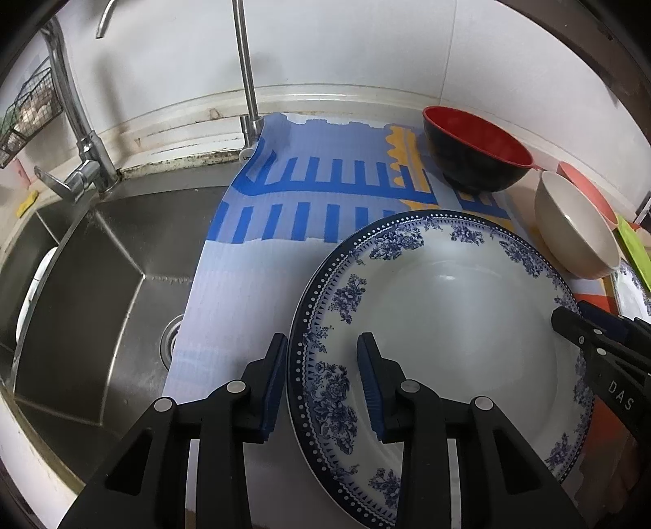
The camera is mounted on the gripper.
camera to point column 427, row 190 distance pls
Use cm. ~20.4 cm
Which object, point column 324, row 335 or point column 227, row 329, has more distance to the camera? Point column 227, row 329
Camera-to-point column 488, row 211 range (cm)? ~19.2 cm
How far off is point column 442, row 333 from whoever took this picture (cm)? ~12.6 cm
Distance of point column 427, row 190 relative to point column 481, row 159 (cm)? ~6.4 cm
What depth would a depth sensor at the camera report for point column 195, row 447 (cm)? ~9.6 cm
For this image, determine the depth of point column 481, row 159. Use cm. ~14.7 cm
